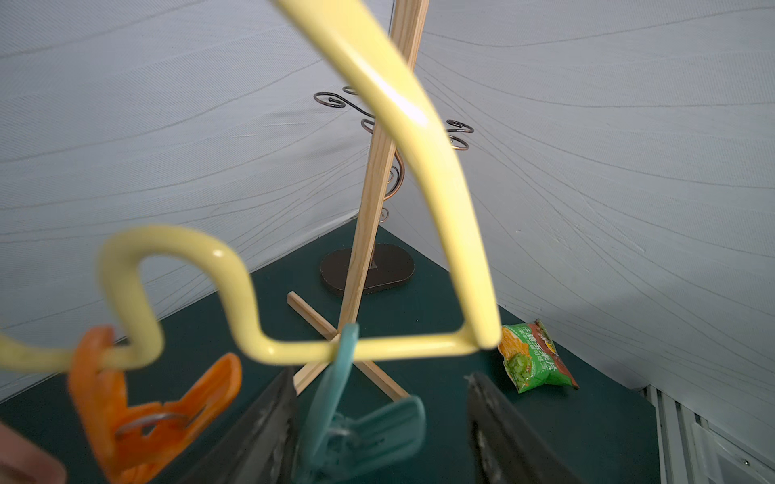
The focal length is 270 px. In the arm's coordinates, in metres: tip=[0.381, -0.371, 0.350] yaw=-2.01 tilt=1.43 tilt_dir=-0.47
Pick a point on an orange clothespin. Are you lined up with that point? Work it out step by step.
Orange clothespin: at (176, 417)
Going straight down, the gripper lands at: (375, 412)
Offset right in the picture ≈ -0.076 m
Offset up in the picture ≈ 0.000 m
Picture right, in the arm's axes = (cos(yaw), sin(yaw)) = (cos(-2.01), sin(-2.01)) = (-0.425, -0.905)
Picture up, in the arm's axes = (-sin(yaw), cos(yaw)) = (0.905, -0.425)
Move = offset right × picture right + offset up × picture up = -0.076 × (-0.425, -0.905) + 0.000 × (0.905, -0.425) = (0.032, 0.069) m
New position = tip + move = (0.381, -0.371) + (0.032, 0.069) = (0.413, -0.302) m
Length of the move = √(0.032² + 0.069²) = 0.076 m
Lined up (within 0.02 m)? 0.076 ≥ 0.02, so no
